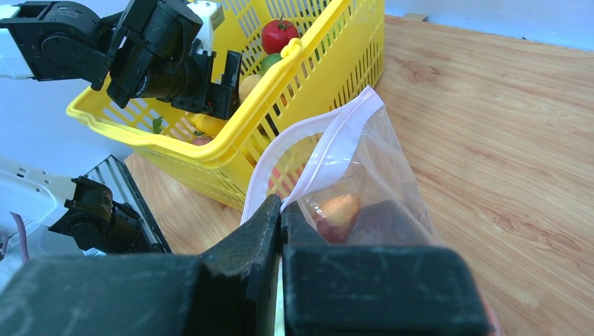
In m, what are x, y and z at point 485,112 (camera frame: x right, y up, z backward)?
(0.303, 0.086, -0.471)

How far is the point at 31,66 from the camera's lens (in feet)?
0.966

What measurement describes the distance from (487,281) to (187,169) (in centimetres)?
37.7

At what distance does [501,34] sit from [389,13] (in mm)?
265

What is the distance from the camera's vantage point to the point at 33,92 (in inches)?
24.17

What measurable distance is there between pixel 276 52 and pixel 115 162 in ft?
1.573

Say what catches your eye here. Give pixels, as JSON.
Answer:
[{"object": "pale pink zipper", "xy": [326, 145]}]

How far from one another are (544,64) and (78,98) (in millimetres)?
720

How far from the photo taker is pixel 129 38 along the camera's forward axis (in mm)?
306

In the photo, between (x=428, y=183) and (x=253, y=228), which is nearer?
(x=253, y=228)

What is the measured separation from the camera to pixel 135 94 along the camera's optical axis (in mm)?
344

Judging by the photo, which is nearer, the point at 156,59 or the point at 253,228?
the point at 253,228

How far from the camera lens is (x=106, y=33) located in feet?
1.027

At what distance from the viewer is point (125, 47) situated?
1.043 feet

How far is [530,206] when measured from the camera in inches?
14.49

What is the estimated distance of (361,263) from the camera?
0.033m

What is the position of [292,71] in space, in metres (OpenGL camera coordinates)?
(-0.002, 0.098, -0.309)

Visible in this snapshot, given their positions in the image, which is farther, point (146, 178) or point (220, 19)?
point (146, 178)
